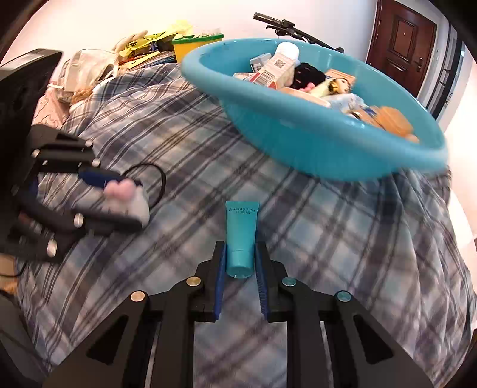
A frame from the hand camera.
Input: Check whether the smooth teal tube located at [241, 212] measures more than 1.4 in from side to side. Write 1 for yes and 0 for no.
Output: 0
